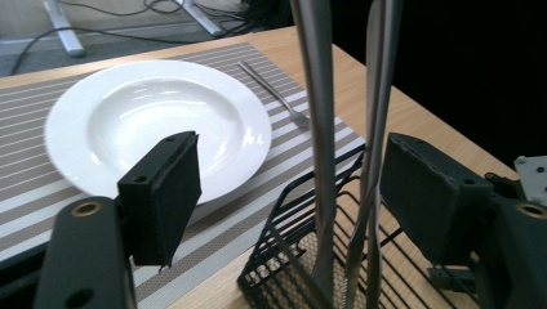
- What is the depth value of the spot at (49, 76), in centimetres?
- 33.5 cm
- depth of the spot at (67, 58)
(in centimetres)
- 131.8 cm
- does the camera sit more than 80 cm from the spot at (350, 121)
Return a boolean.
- False
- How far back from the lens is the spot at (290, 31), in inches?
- 22.1 in
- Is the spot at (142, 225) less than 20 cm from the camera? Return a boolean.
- True
